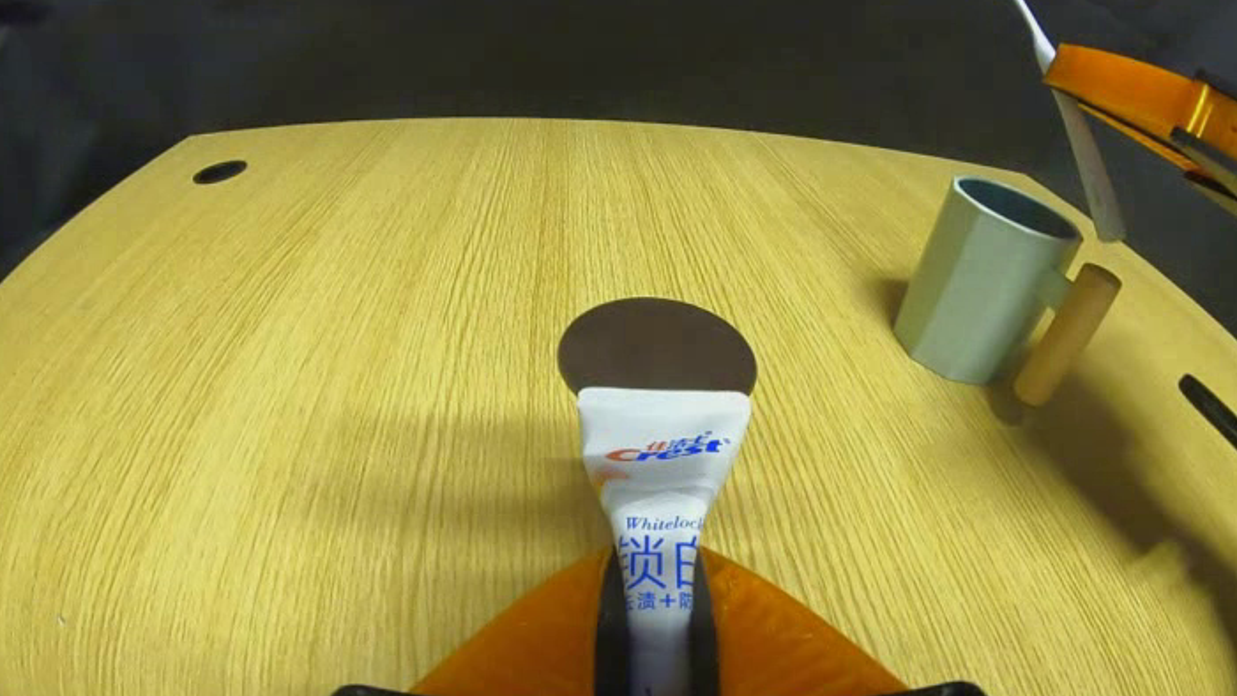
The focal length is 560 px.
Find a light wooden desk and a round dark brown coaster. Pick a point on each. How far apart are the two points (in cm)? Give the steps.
Light wooden desk: pixel (265, 407), depth ~ 20.5 cm
Round dark brown coaster: pixel (654, 341), depth ~ 27.4 cm
Offset across the image ~ 17.5 cm
Depth offset = 27.4 - 20.5 = 6.9 cm
Straight-line distance = sqrt(offset across the image**2 + depth offset**2) = sqrt(17.5**2 + 6.9**2) = 18.8 cm
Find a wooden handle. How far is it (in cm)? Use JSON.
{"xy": [1070, 334], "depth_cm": 21.4}
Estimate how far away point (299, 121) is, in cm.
53.1
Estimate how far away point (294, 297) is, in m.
0.269
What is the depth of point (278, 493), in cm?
17.2
